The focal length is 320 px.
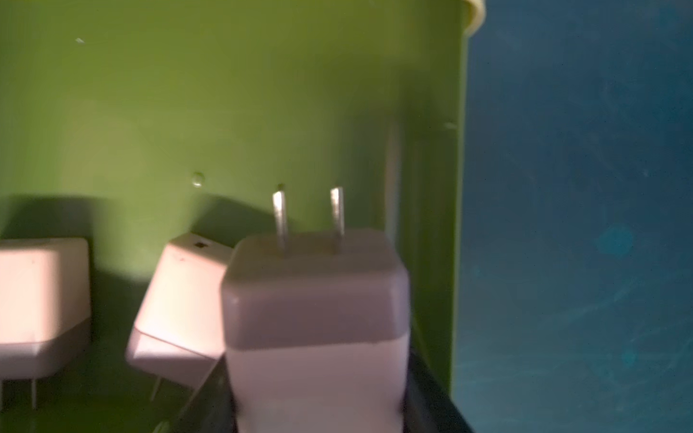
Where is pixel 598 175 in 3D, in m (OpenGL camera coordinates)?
(0.123, 0.020, -0.176)

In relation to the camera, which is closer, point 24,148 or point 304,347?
point 304,347

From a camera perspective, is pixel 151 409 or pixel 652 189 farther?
pixel 652 189

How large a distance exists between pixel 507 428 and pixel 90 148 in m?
0.23

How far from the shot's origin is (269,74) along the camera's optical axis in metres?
0.14

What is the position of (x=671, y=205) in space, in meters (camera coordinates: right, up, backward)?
(0.161, 0.006, -0.184)

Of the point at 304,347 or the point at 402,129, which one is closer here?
the point at 304,347

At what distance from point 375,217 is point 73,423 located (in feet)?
0.49

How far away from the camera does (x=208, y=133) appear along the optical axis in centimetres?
13.8

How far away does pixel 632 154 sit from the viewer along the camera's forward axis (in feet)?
0.59

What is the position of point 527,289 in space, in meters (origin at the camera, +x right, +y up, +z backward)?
(0.086, -0.032, -0.171)

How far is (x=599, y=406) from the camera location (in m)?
0.18

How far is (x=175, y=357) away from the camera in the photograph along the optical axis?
12.0 cm

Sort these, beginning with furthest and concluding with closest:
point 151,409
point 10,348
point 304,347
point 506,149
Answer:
point 506,149, point 151,409, point 10,348, point 304,347

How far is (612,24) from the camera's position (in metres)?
0.18

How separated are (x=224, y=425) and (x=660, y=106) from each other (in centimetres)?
23.5

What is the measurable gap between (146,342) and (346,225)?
0.09 m

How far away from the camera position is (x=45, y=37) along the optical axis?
0.12m

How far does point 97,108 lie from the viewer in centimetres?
12.8

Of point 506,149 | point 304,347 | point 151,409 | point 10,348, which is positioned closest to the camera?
point 304,347

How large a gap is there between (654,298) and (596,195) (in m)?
0.06

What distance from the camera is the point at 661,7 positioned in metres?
0.18

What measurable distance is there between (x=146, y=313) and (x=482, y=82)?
0.18m
